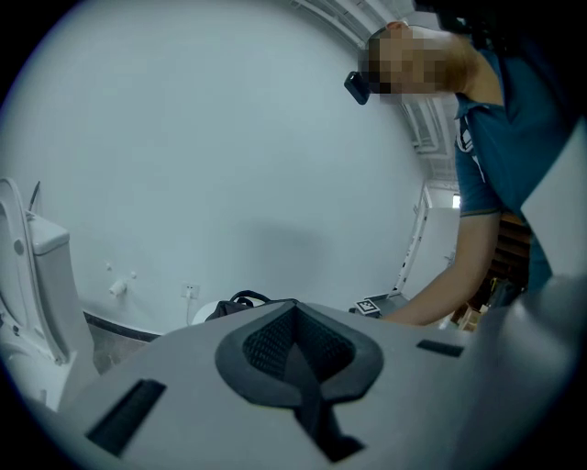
Prompt: What distance is the point at [222, 119] from the camera at in millimeters?
Response: 441

Prompt: Is the point at [384, 261] farther from the camera than the point at [321, 235], or is it the other way around?
Response: point at [384, 261]

Prompt: I need to know: is the point at [280, 289] nearer the camera than the point at [348, 299] is?
Response: yes

Prompt: depth of the point at [204, 188]
Give it in millimeters.
Response: 494

Prompt: Please tell me the depth of the point at [318, 253] as seen from the camera. Give it in millimeters.
Response: 849

Prompt: Work out how far the point at [321, 235] is from the point at [204, 188]. Give it in millimeters.
Response: 654

Prompt: In the actual world, the point at [384, 261] is how far from the point at [280, 289] in millimeters?
Response: 1250

